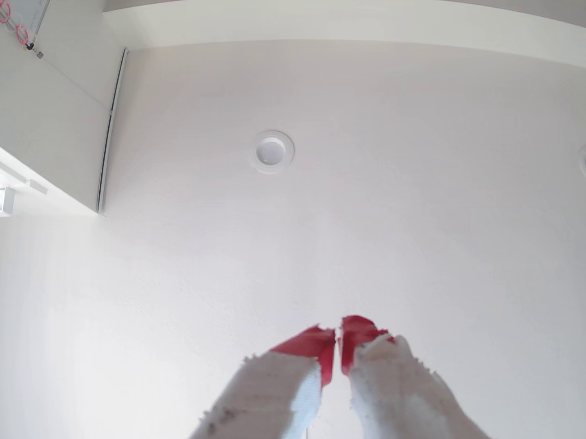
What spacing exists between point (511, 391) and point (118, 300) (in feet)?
2.639

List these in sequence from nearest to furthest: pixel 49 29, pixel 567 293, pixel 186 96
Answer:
1. pixel 49 29
2. pixel 567 293
3. pixel 186 96

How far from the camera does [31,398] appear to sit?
0.931m

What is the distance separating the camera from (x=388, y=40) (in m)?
1.015

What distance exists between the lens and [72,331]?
3.118 feet

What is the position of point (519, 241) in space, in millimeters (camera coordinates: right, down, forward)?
(445, 41, 900)

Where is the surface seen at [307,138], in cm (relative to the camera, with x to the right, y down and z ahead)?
(2.8, -16.0, 98.1)

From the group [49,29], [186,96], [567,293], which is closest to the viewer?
[49,29]

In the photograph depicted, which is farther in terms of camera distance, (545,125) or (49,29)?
(545,125)

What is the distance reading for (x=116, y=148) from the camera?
40.27 inches

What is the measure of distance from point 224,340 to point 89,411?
1.154ft

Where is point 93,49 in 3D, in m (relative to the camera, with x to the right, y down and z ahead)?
(-0.413, -0.356, 0.909)

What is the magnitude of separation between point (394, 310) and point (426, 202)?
0.215m

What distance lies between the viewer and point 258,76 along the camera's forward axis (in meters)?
1.025

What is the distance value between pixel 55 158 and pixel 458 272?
776 millimetres

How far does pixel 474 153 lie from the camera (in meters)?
0.946

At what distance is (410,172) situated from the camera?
94.8 cm

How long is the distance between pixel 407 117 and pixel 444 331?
428mm

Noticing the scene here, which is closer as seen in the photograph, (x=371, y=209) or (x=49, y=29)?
(x=49, y=29)

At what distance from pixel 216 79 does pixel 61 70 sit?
0.355 m

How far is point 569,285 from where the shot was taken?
0.872 meters

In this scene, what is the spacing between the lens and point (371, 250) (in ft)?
3.028
